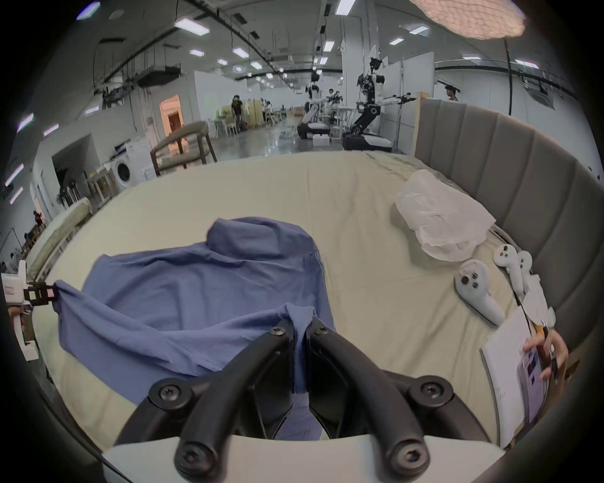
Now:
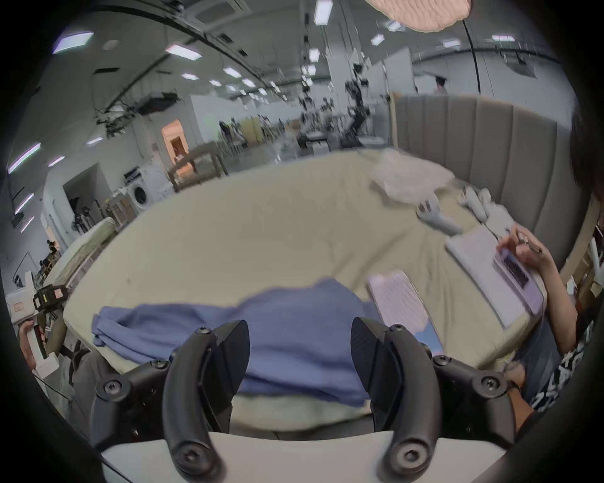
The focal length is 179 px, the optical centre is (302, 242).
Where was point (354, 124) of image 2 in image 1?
[361, 120]
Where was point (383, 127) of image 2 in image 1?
[391, 127]
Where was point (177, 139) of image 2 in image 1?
[175, 114]
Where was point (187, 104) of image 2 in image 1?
[190, 80]
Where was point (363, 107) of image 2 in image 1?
[374, 105]
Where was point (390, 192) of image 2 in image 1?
[423, 240]
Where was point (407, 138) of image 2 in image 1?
[430, 149]
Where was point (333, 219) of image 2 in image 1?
[334, 283]
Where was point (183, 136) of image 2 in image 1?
[180, 112]
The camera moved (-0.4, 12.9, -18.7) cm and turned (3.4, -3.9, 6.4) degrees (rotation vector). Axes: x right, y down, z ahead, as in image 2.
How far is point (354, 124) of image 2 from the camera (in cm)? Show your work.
Match in image 1: (361, 120)
Lens distortion: too large to triangulate
Depth ≈ 222.5 cm
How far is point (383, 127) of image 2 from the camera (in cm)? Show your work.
Match in image 1: (391, 127)
Lens distortion: too large to triangulate
Depth ≈ 297.6 cm
